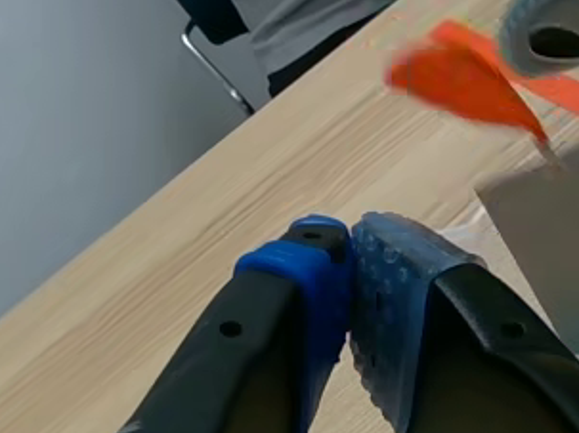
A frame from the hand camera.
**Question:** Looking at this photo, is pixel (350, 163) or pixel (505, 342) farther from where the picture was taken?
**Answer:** pixel (350, 163)

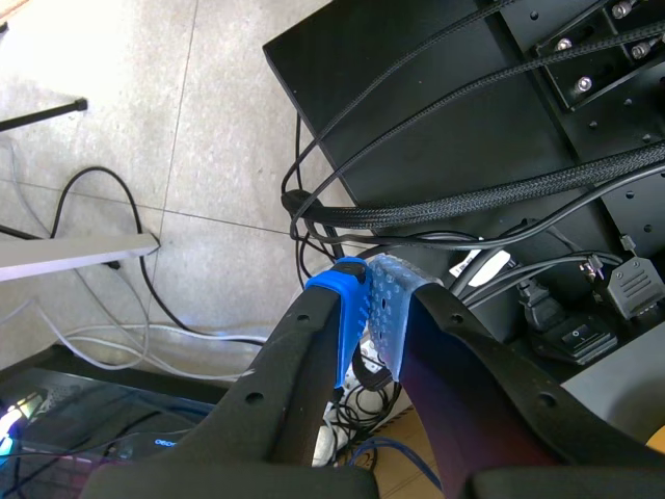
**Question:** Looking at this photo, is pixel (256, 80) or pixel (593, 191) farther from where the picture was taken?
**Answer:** pixel (256, 80)

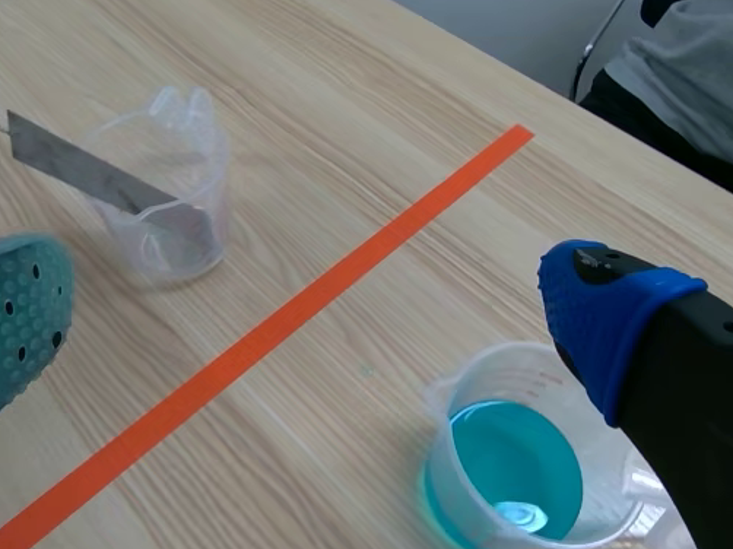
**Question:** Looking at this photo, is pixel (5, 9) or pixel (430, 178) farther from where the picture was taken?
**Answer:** pixel (5, 9)

